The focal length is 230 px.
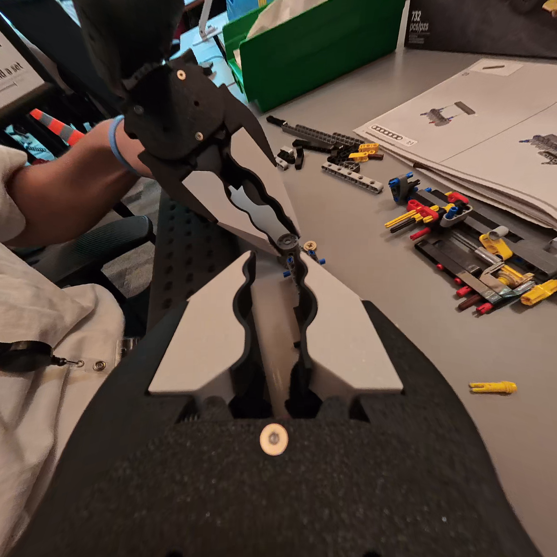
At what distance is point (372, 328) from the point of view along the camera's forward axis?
0.08 meters

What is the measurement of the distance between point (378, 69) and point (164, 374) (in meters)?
0.55

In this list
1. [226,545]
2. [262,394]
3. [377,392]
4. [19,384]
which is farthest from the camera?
[19,384]

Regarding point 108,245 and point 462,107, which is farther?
point 108,245

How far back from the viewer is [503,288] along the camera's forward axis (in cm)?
15.8

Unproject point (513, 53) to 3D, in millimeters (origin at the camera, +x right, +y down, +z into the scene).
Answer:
(308, -295, 306)

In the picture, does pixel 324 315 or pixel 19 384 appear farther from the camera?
pixel 19 384

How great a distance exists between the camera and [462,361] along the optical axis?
0.15 meters

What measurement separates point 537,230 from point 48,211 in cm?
52.2

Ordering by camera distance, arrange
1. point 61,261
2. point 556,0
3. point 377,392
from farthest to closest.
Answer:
1. point 61,261
2. point 556,0
3. point 377,392

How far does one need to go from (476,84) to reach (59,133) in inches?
105.43

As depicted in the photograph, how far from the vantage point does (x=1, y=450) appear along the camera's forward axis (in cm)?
15.7

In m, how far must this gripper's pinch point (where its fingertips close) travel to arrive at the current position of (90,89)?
1.30

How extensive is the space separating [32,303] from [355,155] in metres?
0.38

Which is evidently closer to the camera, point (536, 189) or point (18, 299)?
point (536, 189)

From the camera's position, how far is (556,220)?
0.537 feet

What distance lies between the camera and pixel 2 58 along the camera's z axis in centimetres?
45.8

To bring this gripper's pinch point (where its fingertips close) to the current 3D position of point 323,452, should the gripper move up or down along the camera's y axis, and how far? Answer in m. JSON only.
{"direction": "down", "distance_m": 0.051}

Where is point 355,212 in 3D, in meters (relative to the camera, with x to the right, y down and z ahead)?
(0.081, -0.069, 0.245)

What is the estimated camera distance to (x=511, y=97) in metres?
0.26

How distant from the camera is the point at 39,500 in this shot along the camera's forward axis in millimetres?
171

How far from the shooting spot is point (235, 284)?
0.10 m

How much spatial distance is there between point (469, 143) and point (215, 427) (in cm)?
32.9

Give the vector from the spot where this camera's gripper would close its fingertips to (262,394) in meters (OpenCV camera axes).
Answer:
(-0.010, 0.097, 0.012)

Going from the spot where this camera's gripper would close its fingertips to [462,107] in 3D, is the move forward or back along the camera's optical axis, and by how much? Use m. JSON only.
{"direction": "forward", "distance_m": 0.125}

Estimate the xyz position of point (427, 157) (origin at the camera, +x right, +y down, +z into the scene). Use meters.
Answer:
(0.157, -0.128, 0.247)

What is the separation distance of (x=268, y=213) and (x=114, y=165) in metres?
0.19
